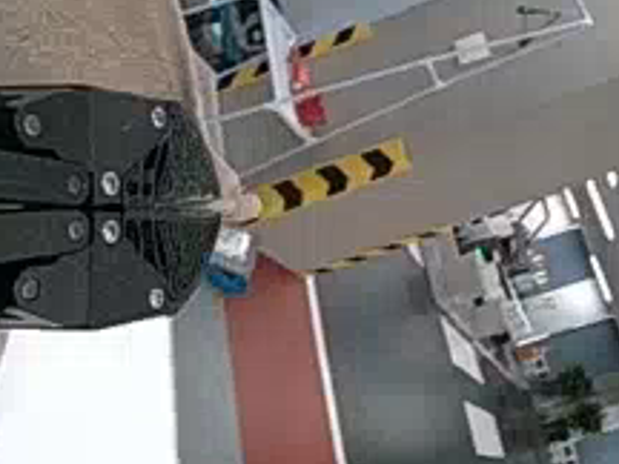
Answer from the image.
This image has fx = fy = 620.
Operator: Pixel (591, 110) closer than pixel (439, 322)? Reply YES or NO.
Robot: YES
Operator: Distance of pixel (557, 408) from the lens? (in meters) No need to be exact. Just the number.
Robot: 13.7
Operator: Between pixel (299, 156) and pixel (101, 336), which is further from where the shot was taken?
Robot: pixel (299, 156)
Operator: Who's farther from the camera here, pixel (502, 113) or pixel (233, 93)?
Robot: pixel (233, 93)
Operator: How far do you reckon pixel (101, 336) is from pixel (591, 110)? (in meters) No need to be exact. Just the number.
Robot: 2.2
